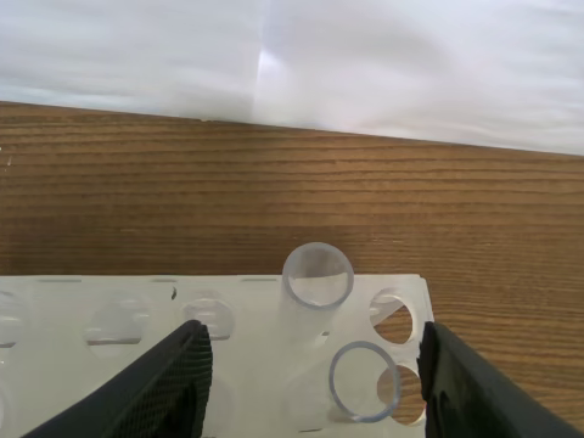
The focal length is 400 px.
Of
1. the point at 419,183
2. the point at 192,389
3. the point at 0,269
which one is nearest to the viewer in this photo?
the point at 192,389

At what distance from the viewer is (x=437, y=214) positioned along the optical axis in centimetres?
26.4

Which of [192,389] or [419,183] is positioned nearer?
[192,389]

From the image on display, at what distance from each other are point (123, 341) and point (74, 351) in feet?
0.042

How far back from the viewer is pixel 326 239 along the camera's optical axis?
0.798ft

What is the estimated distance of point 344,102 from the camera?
26.1 centimetres

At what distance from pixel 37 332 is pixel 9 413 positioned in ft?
0.069

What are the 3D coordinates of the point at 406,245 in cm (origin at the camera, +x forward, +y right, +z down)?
(24.9, 7.3, 1.7)

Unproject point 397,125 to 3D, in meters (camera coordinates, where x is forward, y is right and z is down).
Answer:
(0.282, 0.076, -0.067)

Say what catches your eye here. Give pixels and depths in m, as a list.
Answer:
- rack (48, 302): 0.118 m

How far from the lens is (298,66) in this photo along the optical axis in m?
0.236

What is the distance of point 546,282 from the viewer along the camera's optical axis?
25.1 centimetres

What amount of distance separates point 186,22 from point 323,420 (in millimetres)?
198

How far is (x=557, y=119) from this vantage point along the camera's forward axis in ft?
0.913

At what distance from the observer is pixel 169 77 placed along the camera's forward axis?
24.2 cm

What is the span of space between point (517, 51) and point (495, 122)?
0.203ft

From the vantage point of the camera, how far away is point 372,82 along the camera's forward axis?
24.6 cm

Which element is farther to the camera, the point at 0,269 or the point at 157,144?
the point at 157,144
